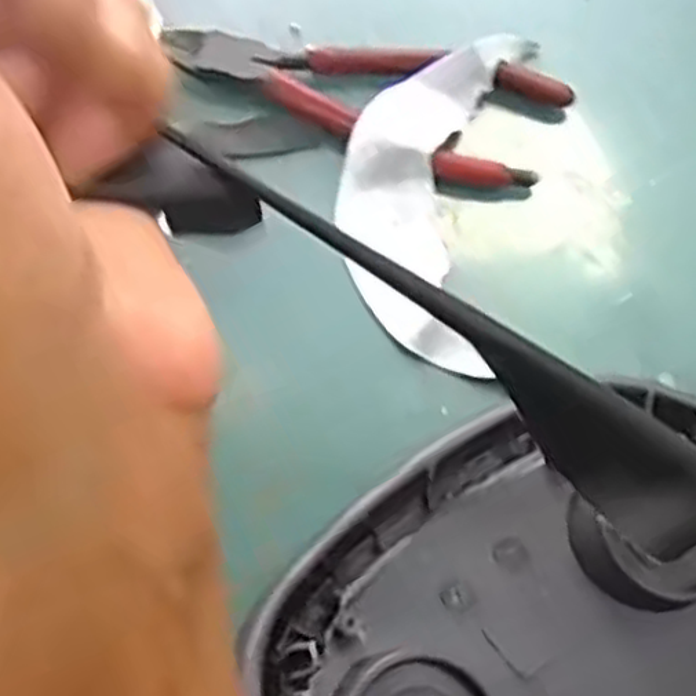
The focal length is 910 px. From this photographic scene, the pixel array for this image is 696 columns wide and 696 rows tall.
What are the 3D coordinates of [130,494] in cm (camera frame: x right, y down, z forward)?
(-2.9, 2.0, 12.1)

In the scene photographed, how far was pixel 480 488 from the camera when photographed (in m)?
0.256

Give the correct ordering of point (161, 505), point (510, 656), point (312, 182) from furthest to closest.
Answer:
point (312, 182) > point (510, 656) > point (161, 505)

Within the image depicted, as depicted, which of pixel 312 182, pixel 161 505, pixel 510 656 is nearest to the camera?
pixel 161 505

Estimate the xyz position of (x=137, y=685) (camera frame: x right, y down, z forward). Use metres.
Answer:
(-0.031, 0.049, 0.131)

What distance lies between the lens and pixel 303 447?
30.8 centimetres

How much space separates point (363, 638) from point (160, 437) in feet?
0.402

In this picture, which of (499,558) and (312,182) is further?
(312,182)

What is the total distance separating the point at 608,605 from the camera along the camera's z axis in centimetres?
24.7

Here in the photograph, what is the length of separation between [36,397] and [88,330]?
0.035ft

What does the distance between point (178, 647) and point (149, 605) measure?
0.012 m

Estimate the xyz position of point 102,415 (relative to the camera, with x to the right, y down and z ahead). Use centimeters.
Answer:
(-3.2, 0.9, 11.6)

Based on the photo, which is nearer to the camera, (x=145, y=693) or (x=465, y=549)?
(x=145, y=693)

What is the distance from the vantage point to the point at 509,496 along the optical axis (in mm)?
257

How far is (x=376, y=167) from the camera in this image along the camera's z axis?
0.337 meters

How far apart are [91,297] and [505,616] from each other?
0.165 metres

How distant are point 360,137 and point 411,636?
186 millimetres

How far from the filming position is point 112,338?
11.8 centimetres

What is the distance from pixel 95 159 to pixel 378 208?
20.5cm

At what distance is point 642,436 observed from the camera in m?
0.206

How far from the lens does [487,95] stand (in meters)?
0.356

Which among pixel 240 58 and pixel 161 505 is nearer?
pixel 161 505

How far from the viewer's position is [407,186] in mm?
339
